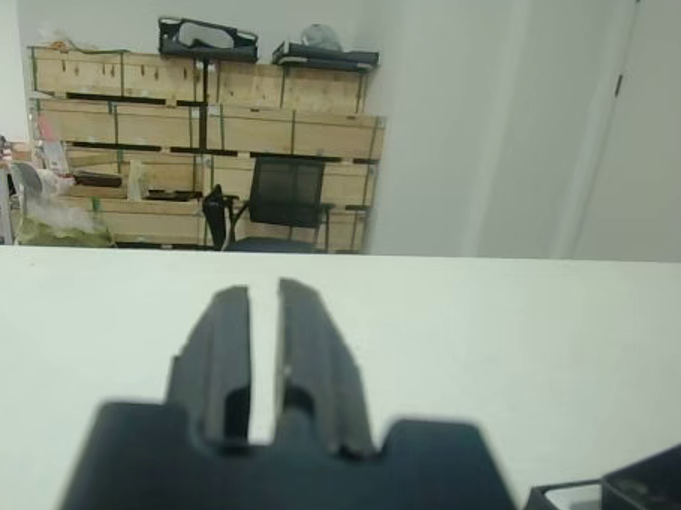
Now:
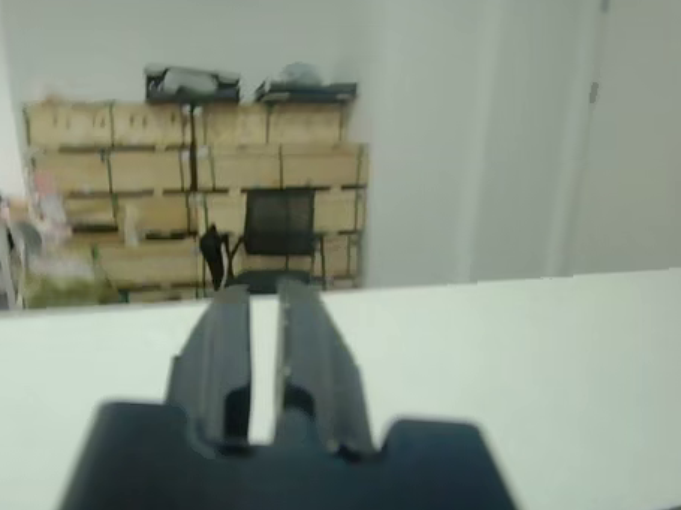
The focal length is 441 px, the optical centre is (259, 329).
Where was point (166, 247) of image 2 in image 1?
[169, 206]
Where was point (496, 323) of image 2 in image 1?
[493, 295]
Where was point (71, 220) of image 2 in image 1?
[73, 170]
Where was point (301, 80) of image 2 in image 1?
[321, 44]
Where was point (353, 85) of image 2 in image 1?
[375, 55]
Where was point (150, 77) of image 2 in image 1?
[164, 28]
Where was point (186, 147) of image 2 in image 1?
[197, 104]
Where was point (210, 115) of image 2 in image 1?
[223, 74]
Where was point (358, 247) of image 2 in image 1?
[365, 223]
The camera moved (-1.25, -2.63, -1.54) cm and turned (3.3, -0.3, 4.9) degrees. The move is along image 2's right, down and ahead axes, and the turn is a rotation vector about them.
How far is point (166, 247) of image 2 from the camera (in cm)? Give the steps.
Same point in image 1: (169, 206)
Lens distortion: small
With the camera's turn undone = (169, 206) rotated by (-3.3, 0.3, -4.9) degrees = (164, 241)
Shift in y = 241 − 247 = -6 px, too small to triangulate
Estimated depth ≈ 269.9 cm
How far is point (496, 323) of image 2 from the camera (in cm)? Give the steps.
Same point in image 1: (493, 295)
Lens distortion: small
With the camera's turn undone = (493, 295) rotated by (-3.3, 0.3, -4.9) degrees = (492, 300)
Shift in y = 300 − 323 = -23 px
Pixels from centre = 300 − 329 = -29 px
Depth = (focal length × move down − pixels from centre × move ahead) ÷ shift = (441 × (-2.63) − (-29) × (-1.54)) ÷ (-23) = (-1159.83 − 44.66) ÷ (-23) = -1204.49 ÷ (-23) = 52.4 cm
